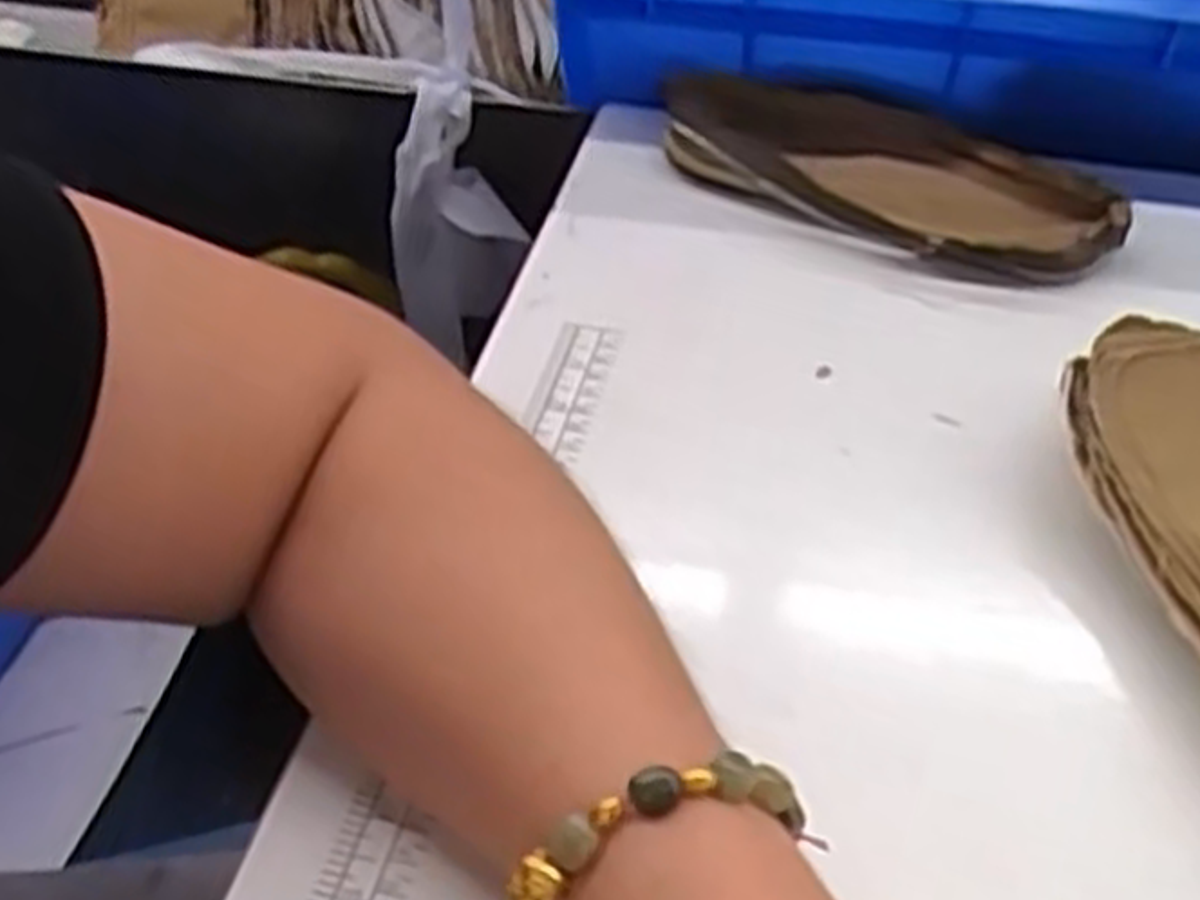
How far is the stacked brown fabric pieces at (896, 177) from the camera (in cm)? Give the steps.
Edges: (665, 93), (1125, 243)
Actual size: about 19.7 cm
Size in the image = sqrt((1125 - 665)^2 + (243 - 93)^2) = 484 px
Focal length: about 1400 px
Distance = focal length * actual size / size in the image = 1400 * 19.7 / 484 = 57.0 cm
